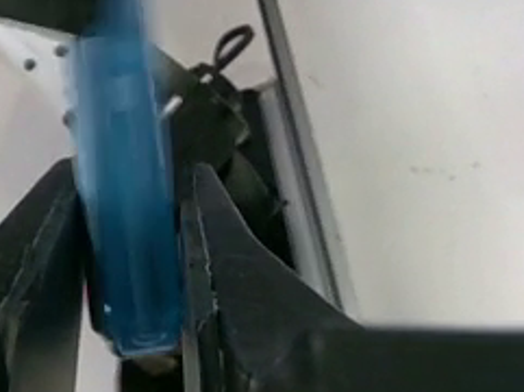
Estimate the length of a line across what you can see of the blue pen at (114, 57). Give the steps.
True size ≈ 1.2 cm
Endpoints: (70, 62), (154, 53)
Size in the image = √((154 − 70)² + (62 − 53)²) = 84 px
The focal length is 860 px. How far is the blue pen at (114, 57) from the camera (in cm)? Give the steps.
Distance = focal length × true size / size in the image = 860 × 1.2 / 84 = 12.3 cm
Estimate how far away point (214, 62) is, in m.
0.642
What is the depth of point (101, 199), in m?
0.118
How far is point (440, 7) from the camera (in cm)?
57.8
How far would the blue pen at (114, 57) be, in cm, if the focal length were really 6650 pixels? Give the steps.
Distance = focal length × true size / size in the image = 6650 × 1.2 / 84 = 95.0 cm
